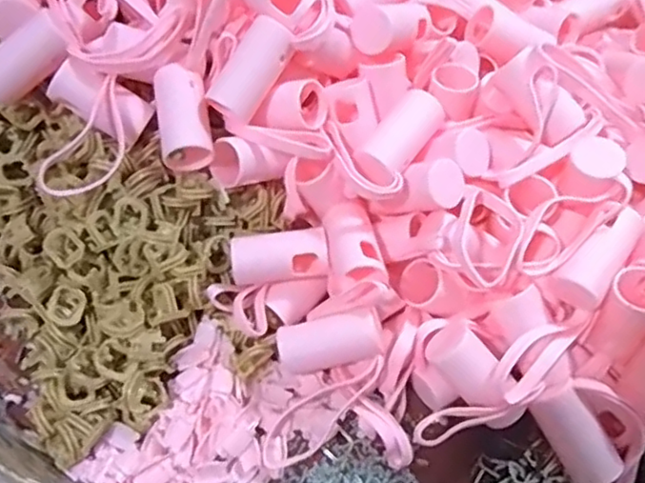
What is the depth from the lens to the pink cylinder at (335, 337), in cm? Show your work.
Opposite edges: (278, 354), (380, 329)
Actual size across the line of sight ≈ 6.5 cm
Size in pixels = √((380 - 278)² + (354 - 329)²) = 105 px
Focal length ≈ 610 px
Depth = focal length × actual size / size in pixels = 610 × 6.5 / 105 = 37.8 cm
